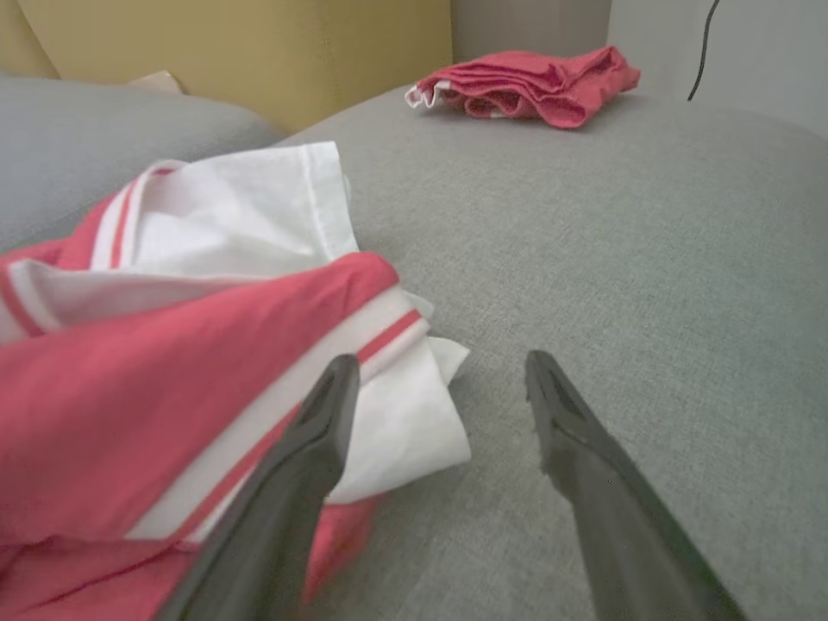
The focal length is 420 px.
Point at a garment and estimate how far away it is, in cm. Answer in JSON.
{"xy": [104, 373], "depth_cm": 9.1}
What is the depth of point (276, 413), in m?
0.111
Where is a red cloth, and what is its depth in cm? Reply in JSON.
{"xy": [522, 84], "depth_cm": 33.4}
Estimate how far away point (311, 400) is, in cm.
9.0
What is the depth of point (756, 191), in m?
0.273
